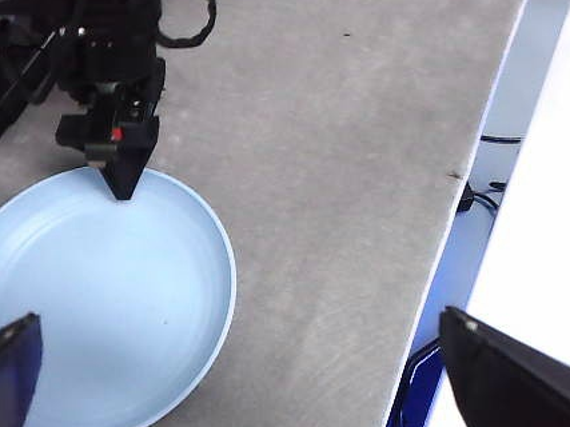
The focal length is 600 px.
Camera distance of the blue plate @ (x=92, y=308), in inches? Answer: Around 16.4 inches
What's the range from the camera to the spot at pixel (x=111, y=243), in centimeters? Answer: Around 43.9 centimeters
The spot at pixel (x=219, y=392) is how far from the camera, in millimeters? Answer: Around 389 millimeters
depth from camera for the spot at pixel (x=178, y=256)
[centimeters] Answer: Around 42.7 centimeters
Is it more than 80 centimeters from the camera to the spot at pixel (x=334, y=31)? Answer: No
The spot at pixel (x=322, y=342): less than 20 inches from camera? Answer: Yes
